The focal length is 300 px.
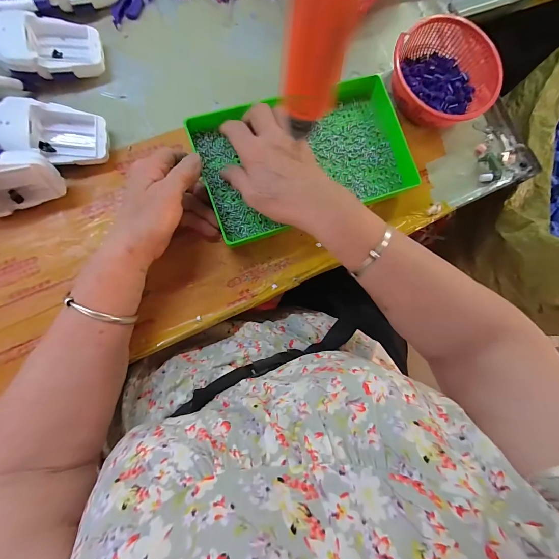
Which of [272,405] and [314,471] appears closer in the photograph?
[314,471]

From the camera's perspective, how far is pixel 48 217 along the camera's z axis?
0.329m

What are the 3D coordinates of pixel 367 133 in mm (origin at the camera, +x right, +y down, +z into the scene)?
(112, -185, 375)

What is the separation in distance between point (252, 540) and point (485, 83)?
541 mm

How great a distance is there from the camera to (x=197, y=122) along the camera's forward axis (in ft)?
1.055

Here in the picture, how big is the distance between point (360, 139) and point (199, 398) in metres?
0.347

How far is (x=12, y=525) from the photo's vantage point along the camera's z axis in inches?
8.14

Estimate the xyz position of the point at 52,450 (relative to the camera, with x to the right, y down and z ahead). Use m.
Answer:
(-0.178, 0.134, 0.234)

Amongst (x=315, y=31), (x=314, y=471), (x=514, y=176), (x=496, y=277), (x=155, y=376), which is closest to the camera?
(x=315, y=31)

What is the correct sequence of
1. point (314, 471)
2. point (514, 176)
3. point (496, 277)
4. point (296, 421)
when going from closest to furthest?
point (314, 471), point (296, 421), point (514, 176), point (496, 277)

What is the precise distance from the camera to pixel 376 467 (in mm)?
163

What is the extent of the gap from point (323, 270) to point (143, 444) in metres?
0.245

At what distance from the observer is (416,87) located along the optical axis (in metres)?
0.371

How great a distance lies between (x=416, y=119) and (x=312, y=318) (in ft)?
0.948

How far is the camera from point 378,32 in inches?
15.90

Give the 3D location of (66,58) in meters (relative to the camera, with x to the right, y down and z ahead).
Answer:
(-0.232, -0.241, 0.322)

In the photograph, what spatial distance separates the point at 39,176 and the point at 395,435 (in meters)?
0.378

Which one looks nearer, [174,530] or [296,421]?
[174,530]

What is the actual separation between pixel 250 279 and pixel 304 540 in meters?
0.246

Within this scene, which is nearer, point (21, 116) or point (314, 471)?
point (314, 471)

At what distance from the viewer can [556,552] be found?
0.126m

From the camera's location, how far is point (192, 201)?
1.116 ft

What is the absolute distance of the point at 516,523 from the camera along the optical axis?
139mm
